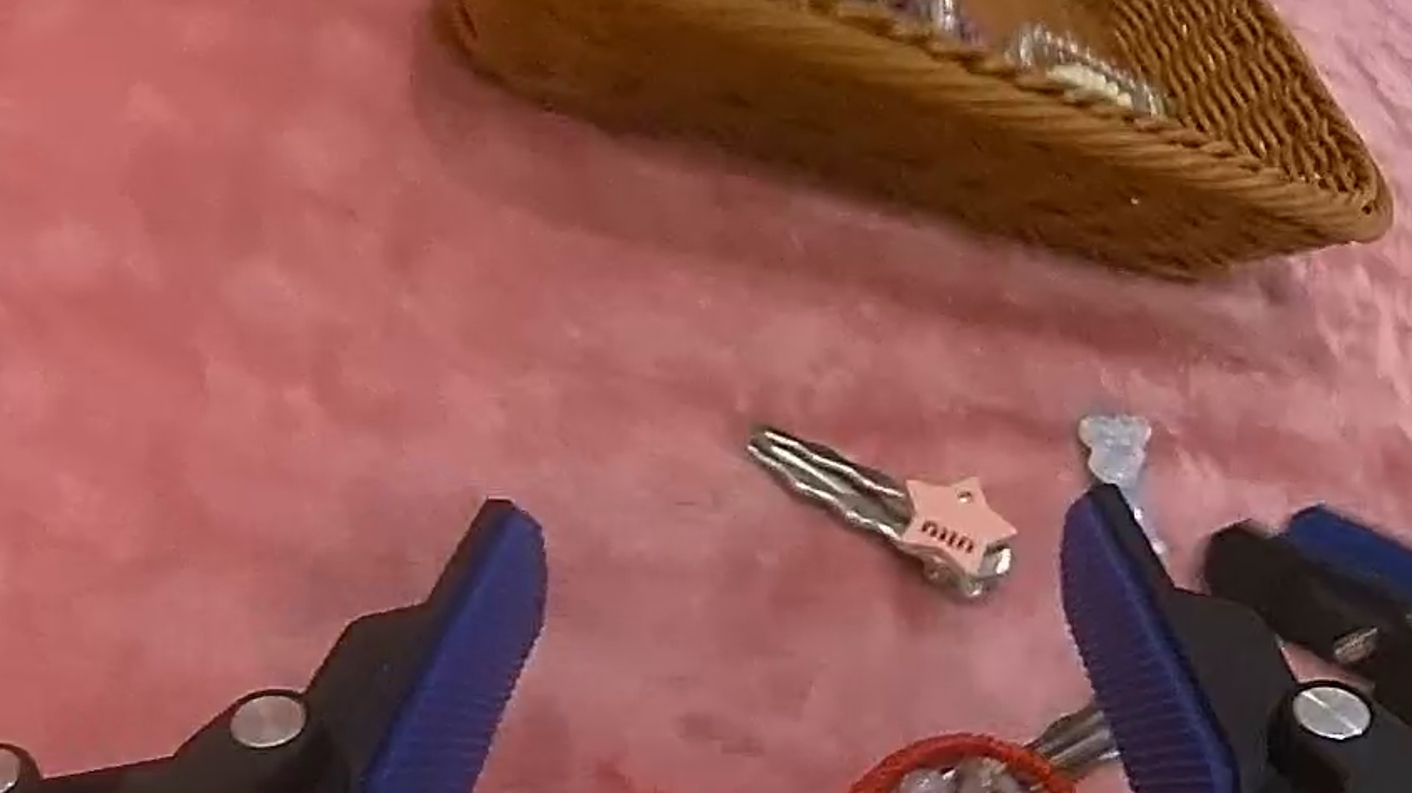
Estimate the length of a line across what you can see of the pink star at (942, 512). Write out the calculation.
Real size ≈ 2.1 cm
Endpoints: (908, 493), (1000, 545)
Size in pixels = sqrt((1000 - 908)^2 + (545 - 493)^2) = 106 px
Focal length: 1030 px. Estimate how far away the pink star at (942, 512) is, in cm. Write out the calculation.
Depth = focal length * real size / size in pixels = 1030 * 2.1 / 106 = 20.4 cm
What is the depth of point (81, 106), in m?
0.166
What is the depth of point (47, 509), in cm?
12.1
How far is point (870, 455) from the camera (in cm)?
20.8
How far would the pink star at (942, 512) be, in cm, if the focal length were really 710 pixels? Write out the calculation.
Depth = focal length * real size / size in pixels = 710 * 2.1 / 106 = 14.1 cm
